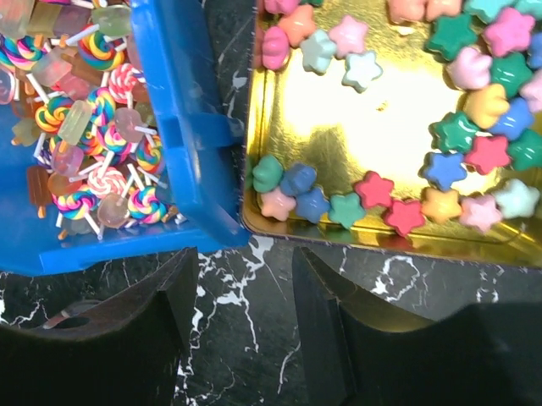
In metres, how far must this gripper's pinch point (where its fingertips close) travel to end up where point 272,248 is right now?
0.118

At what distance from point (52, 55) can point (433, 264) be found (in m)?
0.273

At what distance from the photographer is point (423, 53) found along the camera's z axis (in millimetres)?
224

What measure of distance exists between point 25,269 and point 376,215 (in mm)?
225

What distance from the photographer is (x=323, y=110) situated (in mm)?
237

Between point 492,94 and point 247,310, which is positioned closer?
point 492,94

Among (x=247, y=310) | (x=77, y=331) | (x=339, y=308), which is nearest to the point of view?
(x=77, y=331)

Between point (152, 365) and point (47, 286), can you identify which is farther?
point (47, 286)

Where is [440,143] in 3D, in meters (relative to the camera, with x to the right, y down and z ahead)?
(0.099, -0.035, 0.221)

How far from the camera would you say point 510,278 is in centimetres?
24.7

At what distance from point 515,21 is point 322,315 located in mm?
202

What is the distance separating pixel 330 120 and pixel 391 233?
0.272ft

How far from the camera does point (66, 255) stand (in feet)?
0.744

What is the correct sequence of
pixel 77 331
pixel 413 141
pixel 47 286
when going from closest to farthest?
pixel 77 331
pixel 413 141
pixel 47 286

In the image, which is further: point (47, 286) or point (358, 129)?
point (47, 286)

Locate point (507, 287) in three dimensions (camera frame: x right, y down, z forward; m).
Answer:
(0.155, 0.055, 0.248)

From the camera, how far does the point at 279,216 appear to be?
0.242 metres

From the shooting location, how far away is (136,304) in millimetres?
84

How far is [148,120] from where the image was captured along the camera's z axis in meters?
0.219

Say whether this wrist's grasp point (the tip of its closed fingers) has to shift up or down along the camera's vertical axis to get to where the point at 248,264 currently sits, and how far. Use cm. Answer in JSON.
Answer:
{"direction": "down", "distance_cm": 2.5}

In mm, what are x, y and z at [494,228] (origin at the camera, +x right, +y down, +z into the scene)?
(137, 16, 232)

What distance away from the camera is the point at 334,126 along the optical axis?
23.8cm

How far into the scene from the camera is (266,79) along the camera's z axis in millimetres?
233

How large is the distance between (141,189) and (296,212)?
0.334 feet

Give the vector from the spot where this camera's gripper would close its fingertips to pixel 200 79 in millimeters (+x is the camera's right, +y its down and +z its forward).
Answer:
(-26, -84, 39)

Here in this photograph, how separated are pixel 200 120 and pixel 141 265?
164 mm

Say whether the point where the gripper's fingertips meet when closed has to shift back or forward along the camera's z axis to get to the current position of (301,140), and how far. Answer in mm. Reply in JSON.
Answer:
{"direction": "forward", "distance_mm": 94}
